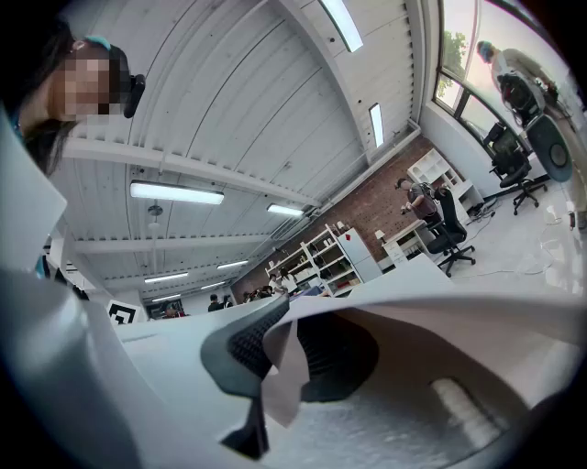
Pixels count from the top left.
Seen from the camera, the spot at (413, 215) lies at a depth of 2.95m.
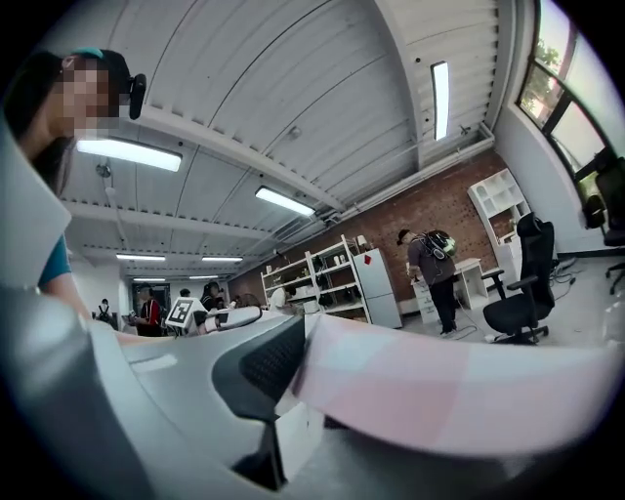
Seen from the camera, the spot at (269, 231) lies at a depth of 3.88m.
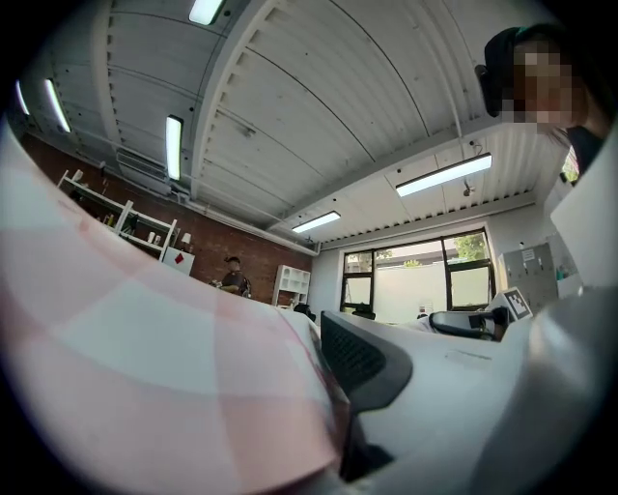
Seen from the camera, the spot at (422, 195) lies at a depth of 1.96m.
